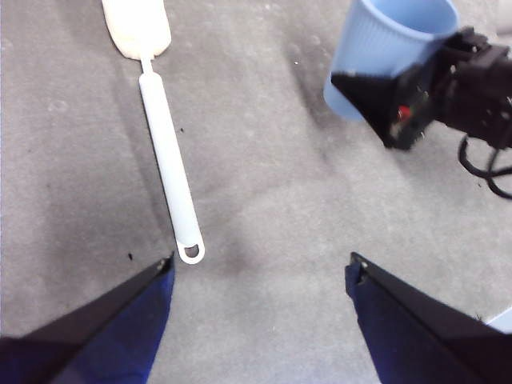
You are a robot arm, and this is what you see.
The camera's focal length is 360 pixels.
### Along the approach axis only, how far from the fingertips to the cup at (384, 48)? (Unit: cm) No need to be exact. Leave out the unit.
18

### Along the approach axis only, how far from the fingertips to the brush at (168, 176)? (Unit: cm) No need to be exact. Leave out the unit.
15

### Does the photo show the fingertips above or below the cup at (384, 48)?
below

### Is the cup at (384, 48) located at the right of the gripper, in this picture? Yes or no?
yes

